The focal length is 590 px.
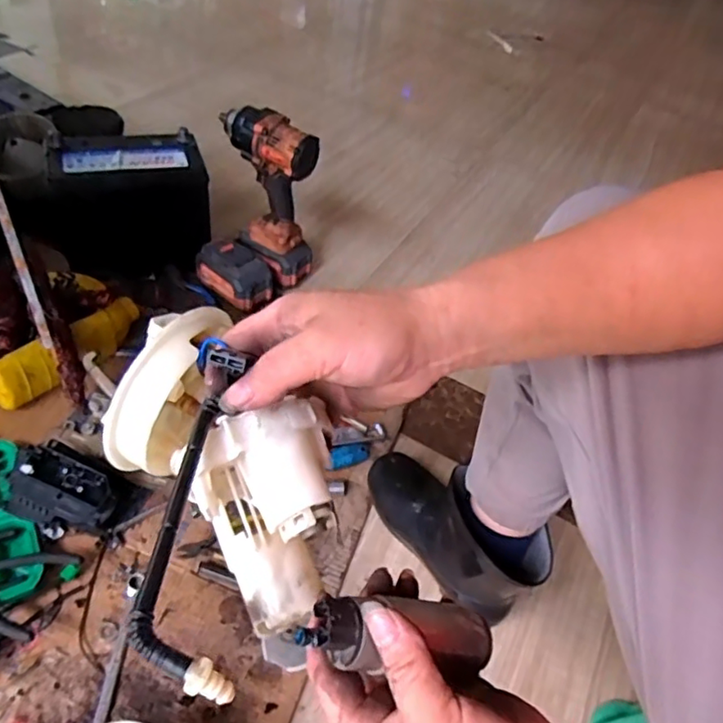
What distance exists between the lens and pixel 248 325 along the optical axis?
0.330 m

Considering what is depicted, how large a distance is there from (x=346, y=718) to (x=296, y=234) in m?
0.860

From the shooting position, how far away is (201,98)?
1721 mm

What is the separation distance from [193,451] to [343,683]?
0.446 feet

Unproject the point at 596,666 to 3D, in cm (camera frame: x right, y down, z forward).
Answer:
(27.4, 35.5, 68.6)

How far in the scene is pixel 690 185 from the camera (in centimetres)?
33.6

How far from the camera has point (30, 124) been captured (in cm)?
111.0

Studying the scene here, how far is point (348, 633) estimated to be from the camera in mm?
269

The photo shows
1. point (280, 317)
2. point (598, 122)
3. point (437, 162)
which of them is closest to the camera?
point (280, 317)

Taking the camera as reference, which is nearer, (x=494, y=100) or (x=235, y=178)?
(x=235, y=178)

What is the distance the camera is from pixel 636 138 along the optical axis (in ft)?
6.479

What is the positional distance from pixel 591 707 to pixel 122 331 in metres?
0.780

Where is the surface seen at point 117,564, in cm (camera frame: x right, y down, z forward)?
(-28.5, 23.7, 68.6)

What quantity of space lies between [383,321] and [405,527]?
19.56 inches

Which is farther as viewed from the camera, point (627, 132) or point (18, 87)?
point (627, 132)

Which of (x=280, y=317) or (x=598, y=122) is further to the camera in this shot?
(x=598, y=122)

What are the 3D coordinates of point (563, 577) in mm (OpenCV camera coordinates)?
(252, 270, 736)

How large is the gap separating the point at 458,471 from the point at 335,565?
19.7 centimetres

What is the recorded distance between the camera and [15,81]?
48.54 inches

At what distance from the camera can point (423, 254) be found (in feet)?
4.122

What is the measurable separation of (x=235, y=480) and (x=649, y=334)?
0.251m

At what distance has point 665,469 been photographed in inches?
14.27

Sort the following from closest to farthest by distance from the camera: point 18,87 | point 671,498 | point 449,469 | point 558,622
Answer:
point 671,498, point 558,622, point 449,469, point 18,87
